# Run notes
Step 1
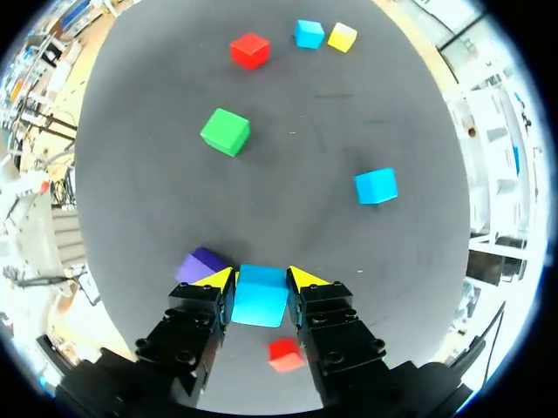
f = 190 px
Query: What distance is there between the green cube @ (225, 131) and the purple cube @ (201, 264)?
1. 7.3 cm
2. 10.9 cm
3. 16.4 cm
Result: 2
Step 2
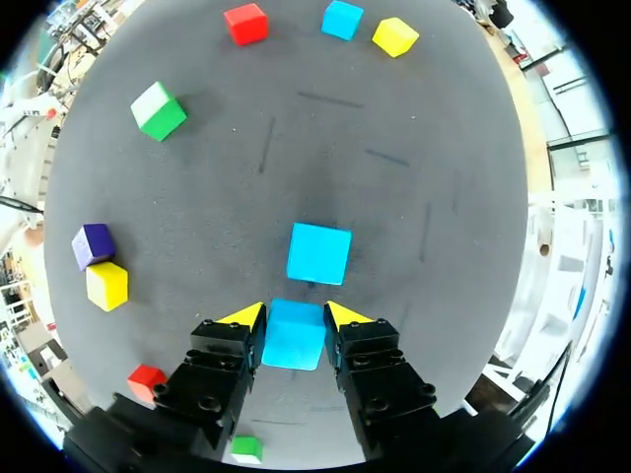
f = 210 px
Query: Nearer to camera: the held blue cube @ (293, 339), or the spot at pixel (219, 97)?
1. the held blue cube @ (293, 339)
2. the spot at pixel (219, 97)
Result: 1
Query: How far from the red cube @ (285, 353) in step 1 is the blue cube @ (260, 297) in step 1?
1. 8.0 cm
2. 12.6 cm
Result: 2
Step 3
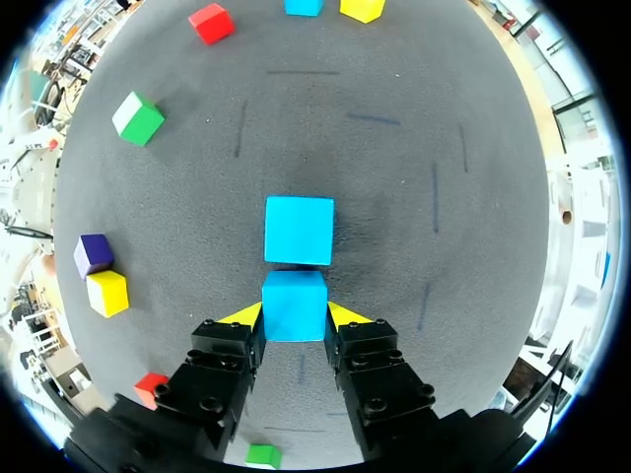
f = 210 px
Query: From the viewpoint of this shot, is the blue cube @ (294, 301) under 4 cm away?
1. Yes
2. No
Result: 2
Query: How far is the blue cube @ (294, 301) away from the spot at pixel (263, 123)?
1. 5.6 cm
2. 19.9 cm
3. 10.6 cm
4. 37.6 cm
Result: 3
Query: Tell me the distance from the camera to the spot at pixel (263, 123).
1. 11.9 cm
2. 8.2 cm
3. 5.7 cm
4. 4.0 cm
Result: 1
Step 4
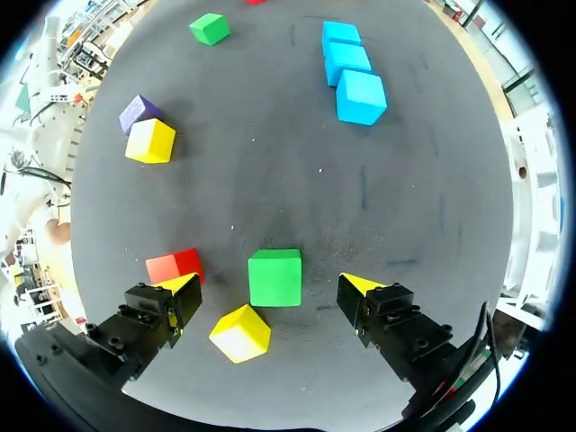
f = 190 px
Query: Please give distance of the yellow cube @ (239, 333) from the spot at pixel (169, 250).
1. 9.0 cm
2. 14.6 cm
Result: 1
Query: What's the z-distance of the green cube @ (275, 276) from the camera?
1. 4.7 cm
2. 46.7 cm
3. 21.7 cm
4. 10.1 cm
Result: 4
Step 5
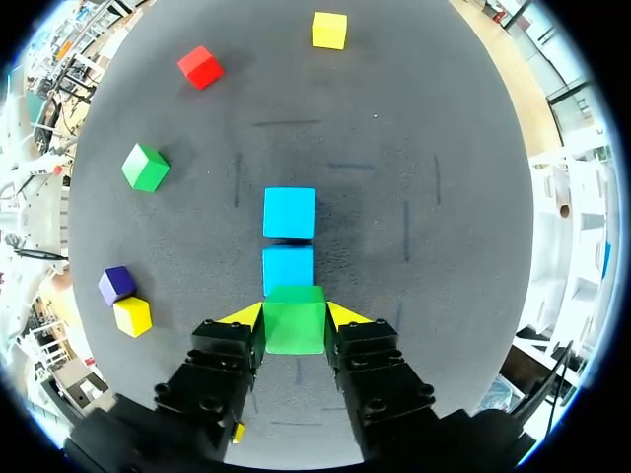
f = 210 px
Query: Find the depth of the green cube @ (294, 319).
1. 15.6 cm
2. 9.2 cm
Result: 2
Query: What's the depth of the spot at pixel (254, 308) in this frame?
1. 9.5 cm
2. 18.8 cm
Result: 1
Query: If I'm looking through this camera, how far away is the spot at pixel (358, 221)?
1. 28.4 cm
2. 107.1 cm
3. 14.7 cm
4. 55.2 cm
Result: 3
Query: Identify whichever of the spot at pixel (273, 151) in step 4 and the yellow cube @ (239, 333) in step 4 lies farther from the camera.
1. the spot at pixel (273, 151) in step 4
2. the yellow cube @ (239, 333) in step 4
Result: 1
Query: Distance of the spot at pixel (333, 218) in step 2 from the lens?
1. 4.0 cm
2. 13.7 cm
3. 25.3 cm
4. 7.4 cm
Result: 2
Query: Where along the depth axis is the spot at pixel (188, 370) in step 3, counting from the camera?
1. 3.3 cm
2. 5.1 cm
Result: 2
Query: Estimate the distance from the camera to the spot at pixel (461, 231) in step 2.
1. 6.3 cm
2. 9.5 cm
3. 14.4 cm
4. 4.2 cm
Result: 3
